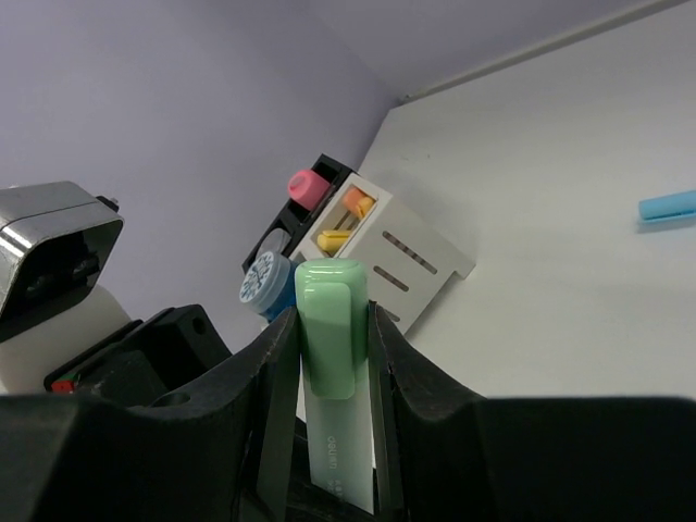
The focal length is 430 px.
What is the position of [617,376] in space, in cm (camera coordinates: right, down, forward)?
(18.4, 7.8, 29.4)

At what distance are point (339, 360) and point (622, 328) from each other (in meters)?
0.262

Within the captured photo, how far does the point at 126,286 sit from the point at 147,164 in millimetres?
175

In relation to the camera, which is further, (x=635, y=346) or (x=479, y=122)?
(x=479, y=122)

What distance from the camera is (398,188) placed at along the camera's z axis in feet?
2.108

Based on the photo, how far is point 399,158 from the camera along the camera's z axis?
2.253ft

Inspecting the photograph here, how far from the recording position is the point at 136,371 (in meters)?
0.143

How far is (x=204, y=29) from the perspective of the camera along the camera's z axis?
637mm

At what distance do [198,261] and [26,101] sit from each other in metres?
0.291

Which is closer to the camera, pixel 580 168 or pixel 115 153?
pixel 580 168

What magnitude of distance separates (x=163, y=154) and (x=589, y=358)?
58.6cm

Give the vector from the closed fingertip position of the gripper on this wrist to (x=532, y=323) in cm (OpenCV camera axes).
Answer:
(16.0, 3.1, 21.5)

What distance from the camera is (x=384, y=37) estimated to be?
28.13 inches

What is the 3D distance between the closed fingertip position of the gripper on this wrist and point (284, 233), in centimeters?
39.6

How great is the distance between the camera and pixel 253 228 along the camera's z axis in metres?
0.700

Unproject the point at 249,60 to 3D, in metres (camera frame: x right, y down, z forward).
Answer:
(-0.159, -0.322, 0.675)

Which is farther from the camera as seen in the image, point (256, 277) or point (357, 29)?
point (357, 29)

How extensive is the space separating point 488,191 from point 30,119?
22.37 inches

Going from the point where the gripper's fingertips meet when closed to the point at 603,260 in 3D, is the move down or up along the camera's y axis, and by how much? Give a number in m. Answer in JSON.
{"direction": "up", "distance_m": 0.022}

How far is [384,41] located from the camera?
722mm

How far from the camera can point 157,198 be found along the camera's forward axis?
618 millimetres

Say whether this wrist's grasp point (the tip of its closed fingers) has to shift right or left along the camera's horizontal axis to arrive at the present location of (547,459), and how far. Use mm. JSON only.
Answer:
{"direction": "right", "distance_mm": 20}

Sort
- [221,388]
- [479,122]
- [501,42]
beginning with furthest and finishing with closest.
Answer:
[501,42], [479,122], [221,388]

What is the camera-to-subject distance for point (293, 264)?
0.431 meters

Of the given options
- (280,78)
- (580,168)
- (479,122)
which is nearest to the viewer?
(580,168)

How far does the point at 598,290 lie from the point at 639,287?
0.094 feet

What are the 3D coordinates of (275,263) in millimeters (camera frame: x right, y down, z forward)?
(-71, 0, 414)
